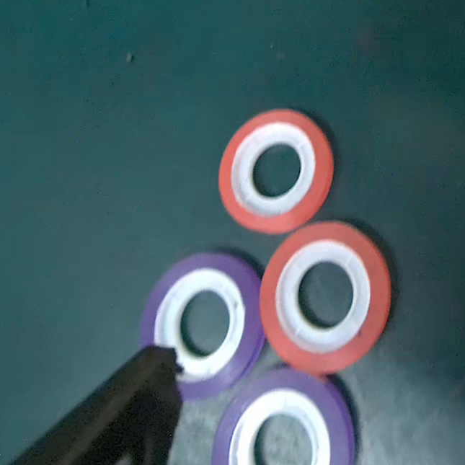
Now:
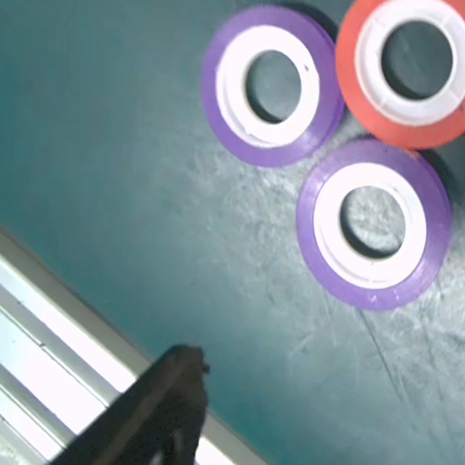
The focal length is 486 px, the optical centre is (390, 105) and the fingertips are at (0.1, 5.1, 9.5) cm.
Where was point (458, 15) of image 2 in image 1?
[357, 256]
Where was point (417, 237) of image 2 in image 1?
[322, 464]
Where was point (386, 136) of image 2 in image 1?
[298, 364]
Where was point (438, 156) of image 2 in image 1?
[342, 380]
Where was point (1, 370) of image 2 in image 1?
out of view
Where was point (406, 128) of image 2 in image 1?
[315, 355]
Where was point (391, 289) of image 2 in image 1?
out of view
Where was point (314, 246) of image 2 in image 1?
out of view
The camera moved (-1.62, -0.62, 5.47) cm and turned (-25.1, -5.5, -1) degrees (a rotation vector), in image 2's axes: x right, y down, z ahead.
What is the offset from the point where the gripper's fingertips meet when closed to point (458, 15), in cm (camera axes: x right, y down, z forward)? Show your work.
Match in image 1: (357, 256)
Lens distortion: small
With the camera's turn undone = (357, 256) rotated by (25.1, 5.5, 1) degrees = (404, 38)
Shift in x = 404 − 458 = -54 px
Pixels from centre = 404 − 390 = 14 px
Depth = (focal length × move right − pixels from centre × move ahead) ÷ shift = (486 × (-1.62) − 14 × 5.47) ÷ (-54) = (-787.32 − 76.58) ÷ (-54) = -863.9 ÷ (-54) = 16.0 cm
Right of the camera ≈ 2.2 cm
Down from the camera ≈ -2.8 cm
From the fingertips = (right, down, depth) − fingertips = (2.2, -2.8, 16.0) − (0.1, 5.1, 9.5) = (2.1, -7.9, 6.5) cm
Would closing now pinch that exact spot? no
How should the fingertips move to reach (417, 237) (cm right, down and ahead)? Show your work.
Match in image 1: (322, 464)
Lens distortion: small
With the camera's turn undone = (322, 464) rotated by (25.1, 5.5, 1) degrees = (374, 200)
Shift in x = 374 − 417 = -43 px
Pixels from centre = 374 − 390 = -16 px
Depth = (focal length × move right − pixels from centre × move ahead) ÷ shift = (486 × (-1.62) − (-16) × 5.47) ÷ (-43) = (-787.32 − (-87.52)) ÷ (-43) = -699.8 ÷ (-43) = 16.3 cm
Right of the camera ≈ 0.9 cm
Down from the camera ≈ 4.1 cm
From the fingertips = (right, down, depth) − fingertips = (0.9, 4.1, 16.3) − (0.1, 5.1, 9.5) = (0.8, -1.0, 6.8) cm
Would closing now pinch that exact spot? no
